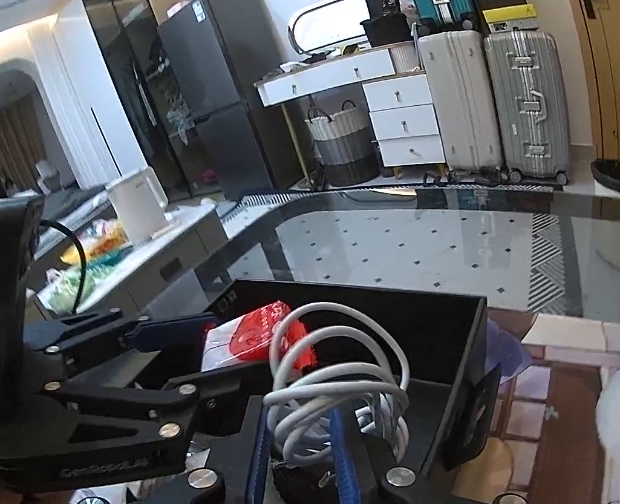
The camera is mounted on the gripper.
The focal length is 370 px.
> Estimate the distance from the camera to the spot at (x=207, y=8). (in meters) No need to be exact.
1.9 m
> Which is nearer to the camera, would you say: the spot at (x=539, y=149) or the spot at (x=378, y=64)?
the spot at (x=539, y=149)
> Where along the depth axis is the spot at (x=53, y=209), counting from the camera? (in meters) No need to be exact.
1.8 m
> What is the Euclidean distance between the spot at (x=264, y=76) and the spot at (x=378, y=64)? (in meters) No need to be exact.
0.9 m
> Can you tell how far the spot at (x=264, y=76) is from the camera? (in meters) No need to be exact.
2.2 m
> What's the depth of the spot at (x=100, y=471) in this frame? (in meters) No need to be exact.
0.1 m
